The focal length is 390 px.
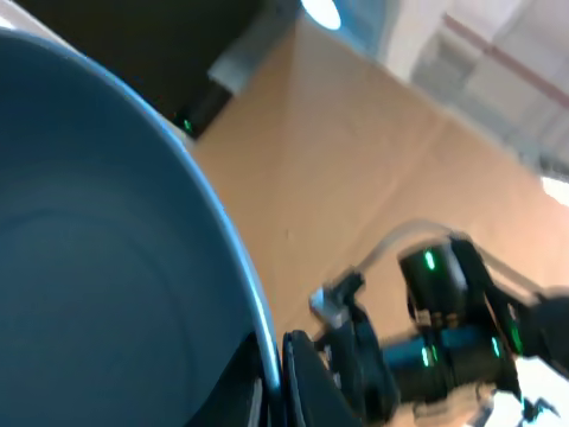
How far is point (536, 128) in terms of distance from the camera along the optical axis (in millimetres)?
2605

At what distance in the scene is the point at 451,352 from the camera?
0.335 metres

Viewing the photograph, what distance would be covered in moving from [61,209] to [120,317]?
44mm

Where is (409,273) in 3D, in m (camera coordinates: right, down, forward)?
(0.121, 0.058, 0.375)

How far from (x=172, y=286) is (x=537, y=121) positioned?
3101 millimetres

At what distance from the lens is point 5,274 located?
139 millimetres

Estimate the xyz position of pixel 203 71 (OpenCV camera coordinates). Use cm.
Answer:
(-16.8, -29.2, 79.1)

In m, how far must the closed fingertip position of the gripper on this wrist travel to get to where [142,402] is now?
0.066

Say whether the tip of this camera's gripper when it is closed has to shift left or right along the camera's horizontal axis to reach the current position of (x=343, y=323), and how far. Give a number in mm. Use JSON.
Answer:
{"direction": "right", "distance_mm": 51}

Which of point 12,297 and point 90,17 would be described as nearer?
point 12,297

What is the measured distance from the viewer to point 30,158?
0.133m

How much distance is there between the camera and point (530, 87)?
8.628 feet

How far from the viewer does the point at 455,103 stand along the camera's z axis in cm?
270.2

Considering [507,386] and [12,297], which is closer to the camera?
[12,297]

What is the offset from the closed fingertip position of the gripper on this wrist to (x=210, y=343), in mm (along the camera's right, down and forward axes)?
(-22, 8, 29)

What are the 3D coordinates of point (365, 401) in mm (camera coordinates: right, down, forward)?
(61, 142, 290)

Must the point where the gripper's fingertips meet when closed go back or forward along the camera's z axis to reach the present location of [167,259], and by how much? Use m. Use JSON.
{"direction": "forward", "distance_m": 0.035}

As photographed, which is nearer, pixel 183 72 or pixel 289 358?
pixel 289 358

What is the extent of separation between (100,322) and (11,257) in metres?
0.042

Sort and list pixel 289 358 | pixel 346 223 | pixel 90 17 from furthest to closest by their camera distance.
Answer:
pixel 346 223 → pixel 90 17 → pixel 289 358

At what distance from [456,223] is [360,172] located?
22.0cm

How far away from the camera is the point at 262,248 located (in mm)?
826

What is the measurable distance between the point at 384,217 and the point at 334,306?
475 mm

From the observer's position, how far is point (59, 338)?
137mm

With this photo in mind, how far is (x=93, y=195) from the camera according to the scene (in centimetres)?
13.4

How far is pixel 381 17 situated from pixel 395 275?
3.824 feet

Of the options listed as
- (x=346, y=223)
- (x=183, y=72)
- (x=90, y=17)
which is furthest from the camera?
(x=346, y=223)
